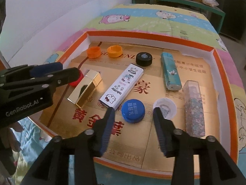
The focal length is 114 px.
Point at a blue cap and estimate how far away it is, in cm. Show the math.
Pixel: (133, 110)
Opposite edges: (131, 99), (135, 123)
Span in pixels = sqrt((135 - 131)^2 + (123 - 99)^2) = 24 px
True span: about 3.0 cm
Depth = focal length * true span / span in pixels = 114 * 3.0 / 24 = 14.2 cm
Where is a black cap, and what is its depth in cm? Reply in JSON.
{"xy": [144, 58], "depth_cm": 19.4}
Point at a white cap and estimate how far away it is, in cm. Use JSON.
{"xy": [164, 107], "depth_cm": 14.0}
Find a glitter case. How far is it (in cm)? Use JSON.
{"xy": [194, 107], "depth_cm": 12.6}
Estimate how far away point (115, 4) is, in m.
0.560
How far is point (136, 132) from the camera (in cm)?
12.9
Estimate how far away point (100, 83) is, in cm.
17.5
